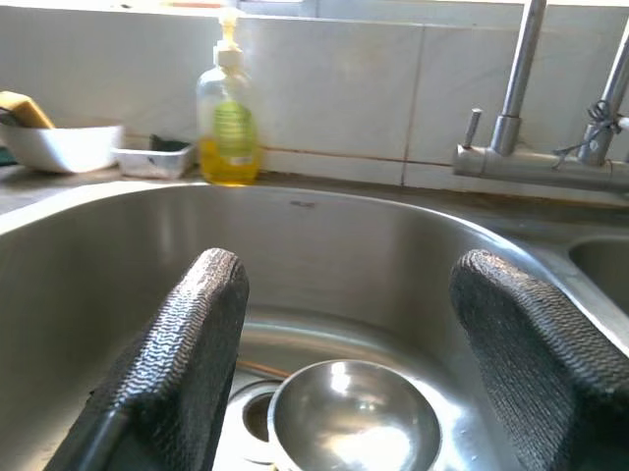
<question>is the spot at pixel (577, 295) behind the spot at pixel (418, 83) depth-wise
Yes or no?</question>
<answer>No.</answer>
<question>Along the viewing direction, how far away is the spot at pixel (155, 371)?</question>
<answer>0.06 m, roughly.</answer>
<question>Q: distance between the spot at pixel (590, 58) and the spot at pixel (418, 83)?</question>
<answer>Roughly 0.17 m in a straight line.</answer>
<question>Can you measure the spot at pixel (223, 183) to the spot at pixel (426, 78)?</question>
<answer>Roughly 0.26 m in a straight line.</answer>
